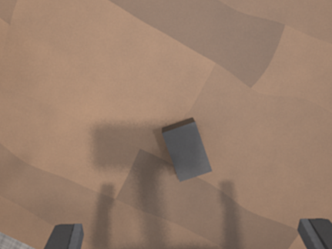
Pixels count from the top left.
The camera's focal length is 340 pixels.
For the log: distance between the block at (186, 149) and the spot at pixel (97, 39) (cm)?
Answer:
8.7
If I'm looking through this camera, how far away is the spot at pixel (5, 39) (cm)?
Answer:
20.3
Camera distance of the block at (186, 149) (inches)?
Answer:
8.0
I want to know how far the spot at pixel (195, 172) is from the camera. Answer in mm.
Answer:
206
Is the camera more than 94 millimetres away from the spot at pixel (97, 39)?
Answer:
Yep.
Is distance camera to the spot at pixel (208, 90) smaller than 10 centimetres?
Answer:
Nope.
